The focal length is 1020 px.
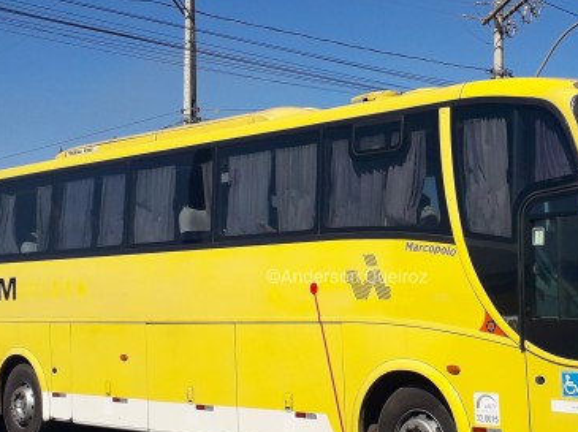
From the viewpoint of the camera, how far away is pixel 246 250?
11095 millimetres

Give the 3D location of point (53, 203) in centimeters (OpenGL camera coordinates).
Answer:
(-321, 17, -1420)

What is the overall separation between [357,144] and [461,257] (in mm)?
1829

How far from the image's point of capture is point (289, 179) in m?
10.7

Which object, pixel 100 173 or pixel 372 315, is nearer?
pixel 372 315

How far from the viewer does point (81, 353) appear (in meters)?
13.5

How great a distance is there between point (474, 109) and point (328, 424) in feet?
11.2

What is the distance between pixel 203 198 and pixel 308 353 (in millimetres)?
2442

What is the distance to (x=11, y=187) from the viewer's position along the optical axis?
1502 cm

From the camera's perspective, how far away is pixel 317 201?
10.4 m

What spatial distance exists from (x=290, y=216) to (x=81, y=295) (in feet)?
13.4

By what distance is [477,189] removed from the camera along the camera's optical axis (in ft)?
29.1

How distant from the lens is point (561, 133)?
8208 millimetres

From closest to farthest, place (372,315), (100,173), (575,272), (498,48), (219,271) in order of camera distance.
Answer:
(575,272) < (372,315) < (219,271) < (100,173) < (498,48)

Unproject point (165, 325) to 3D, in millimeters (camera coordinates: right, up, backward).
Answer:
(-1457, -1292, -12148)

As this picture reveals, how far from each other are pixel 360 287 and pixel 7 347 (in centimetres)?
708

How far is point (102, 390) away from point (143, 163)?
9.70 feet

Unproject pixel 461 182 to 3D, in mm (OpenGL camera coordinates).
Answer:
(1525, 295, -9016)

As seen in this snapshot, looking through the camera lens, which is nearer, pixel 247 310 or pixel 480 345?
pixel 480 345

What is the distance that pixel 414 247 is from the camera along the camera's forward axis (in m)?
9.29

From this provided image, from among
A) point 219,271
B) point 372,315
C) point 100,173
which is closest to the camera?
point 372,315

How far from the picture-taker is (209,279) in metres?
11.5

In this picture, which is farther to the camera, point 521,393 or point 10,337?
point 10,337
